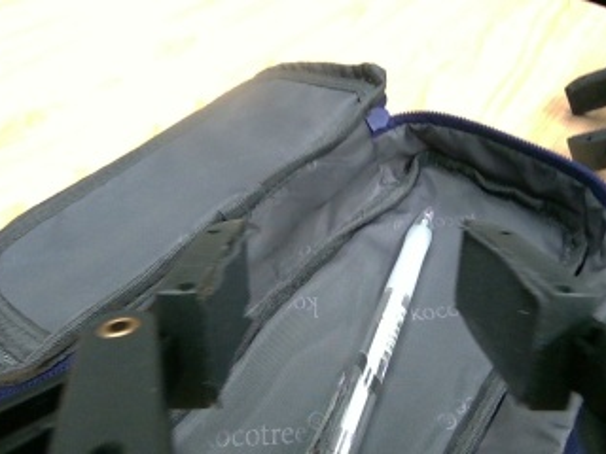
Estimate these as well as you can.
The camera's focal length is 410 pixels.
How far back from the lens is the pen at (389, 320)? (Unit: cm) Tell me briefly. In this image, the depth of the pen at (389, 320) is roughly 17.4 centimeters.
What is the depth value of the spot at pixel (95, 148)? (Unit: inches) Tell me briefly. The distance from the camera to the spot at pixel (95, 148) is 9.4 inches.
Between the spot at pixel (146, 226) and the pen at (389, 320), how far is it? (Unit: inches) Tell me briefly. As the crow flies, the pen at (389, 320) to the spot at pixel (146, 226) is 4.3 inches.
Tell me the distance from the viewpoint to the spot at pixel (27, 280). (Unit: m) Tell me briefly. The spot at pixel (27, 280) has a depth from the camera of 0.165 meters.
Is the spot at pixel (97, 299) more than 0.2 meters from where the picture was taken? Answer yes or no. no
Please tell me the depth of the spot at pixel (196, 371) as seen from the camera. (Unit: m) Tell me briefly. The distance from the camera to the spot at pixel (196, 371) is 0.076 meters.
